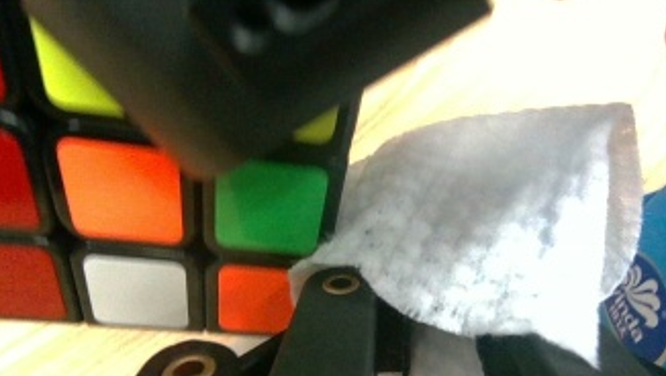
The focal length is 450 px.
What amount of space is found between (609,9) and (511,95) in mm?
143

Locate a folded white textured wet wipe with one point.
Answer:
(509,231)

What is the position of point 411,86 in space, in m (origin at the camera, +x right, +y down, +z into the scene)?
(0.044, -0.055, 0.242)

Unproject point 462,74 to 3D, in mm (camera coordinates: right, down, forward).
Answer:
(75, -65, 251)

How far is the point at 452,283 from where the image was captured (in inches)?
3.19

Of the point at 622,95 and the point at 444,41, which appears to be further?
the point at 622,95

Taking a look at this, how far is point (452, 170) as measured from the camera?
95mm

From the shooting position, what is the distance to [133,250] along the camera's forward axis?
2.25 inches

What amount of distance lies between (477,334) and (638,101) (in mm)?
231

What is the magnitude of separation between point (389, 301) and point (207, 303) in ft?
0.114

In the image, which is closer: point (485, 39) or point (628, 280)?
point (628, 280)

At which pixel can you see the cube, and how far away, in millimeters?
[144, 201], 53 millimeters

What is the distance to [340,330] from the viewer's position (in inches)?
2.69

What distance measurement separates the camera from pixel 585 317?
68 millimetres

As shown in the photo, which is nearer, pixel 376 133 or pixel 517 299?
pixel 517 299

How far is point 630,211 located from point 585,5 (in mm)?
285

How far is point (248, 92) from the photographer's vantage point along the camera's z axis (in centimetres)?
3.8

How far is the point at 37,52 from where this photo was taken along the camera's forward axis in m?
0.044

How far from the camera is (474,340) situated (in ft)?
0.259
